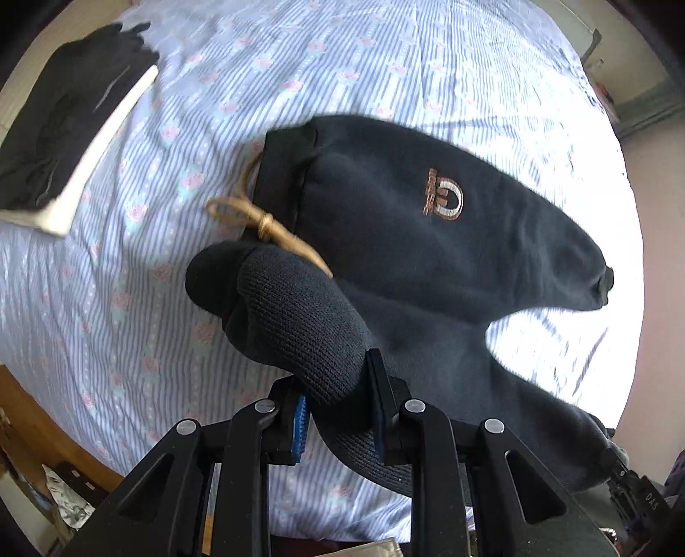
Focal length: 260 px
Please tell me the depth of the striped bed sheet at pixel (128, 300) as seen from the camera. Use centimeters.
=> Roughly 18.6 cm
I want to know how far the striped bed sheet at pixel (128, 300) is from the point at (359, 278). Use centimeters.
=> Roughly 21.1 cm
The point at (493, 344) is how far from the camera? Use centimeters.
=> Roughly 23.8 cm
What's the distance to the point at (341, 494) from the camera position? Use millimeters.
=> Roughly 215 mm
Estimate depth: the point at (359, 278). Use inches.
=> Roughly 7.4 in
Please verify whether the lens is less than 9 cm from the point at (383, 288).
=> No
